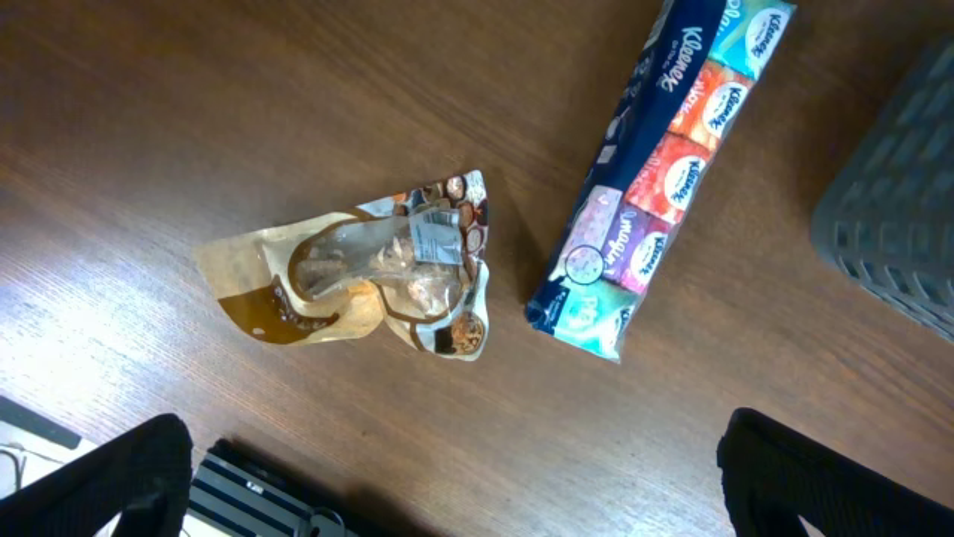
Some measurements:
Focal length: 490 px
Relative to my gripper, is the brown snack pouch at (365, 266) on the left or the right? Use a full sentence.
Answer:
To grasp the brown snack pouch at (365, 266), the jaws have to slide left.
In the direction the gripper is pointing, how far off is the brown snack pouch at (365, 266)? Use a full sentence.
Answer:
The remaining forward travel before the fingers are even with the brown snack pouch at (365, 266) is 25.6 centimetres.
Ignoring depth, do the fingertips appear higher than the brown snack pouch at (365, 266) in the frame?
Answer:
No.
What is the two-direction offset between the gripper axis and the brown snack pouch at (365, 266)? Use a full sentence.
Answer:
The in-plane displacement from the gripper axis to the brown snack pouch at (365, 266) amounts to 8.5 centimetres to the left and 8.5 centimetres down.
